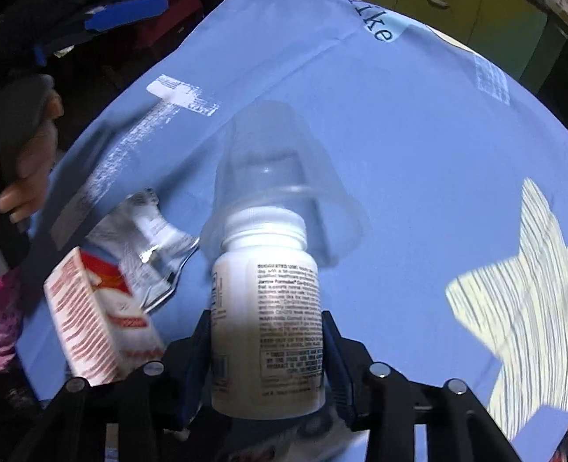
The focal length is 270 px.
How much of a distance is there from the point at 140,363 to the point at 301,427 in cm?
9.1

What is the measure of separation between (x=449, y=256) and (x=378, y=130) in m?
0.10

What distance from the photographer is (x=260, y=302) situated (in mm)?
97

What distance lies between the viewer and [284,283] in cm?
10.2

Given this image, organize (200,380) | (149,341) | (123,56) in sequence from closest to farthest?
(200,380), (149,341), (123,56)

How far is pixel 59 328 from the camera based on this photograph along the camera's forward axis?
4.21 inches

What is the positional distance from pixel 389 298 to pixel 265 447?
0.11 m

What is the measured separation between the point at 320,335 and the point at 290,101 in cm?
18.5

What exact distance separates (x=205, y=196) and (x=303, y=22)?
0.26 meters

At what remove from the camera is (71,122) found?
3.529ft

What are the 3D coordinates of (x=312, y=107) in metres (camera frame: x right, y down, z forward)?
(0.024, -0.101, 0.204)

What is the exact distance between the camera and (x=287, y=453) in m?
0.10

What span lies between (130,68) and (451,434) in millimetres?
1496

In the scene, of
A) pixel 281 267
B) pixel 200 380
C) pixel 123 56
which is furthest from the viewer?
pixel 123 56

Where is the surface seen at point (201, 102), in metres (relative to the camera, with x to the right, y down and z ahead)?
(-0.074, -0.120, 0.222)

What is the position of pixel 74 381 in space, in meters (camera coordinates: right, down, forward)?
(-0.063, 0.045, 0.054)

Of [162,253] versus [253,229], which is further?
[162,253]

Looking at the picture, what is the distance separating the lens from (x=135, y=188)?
19.6 cm

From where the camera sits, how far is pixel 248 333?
0.09 metres

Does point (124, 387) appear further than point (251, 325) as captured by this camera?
No

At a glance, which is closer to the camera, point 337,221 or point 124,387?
point 124,387

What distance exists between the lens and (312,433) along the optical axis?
0.11 m

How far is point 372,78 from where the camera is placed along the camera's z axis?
212 mm
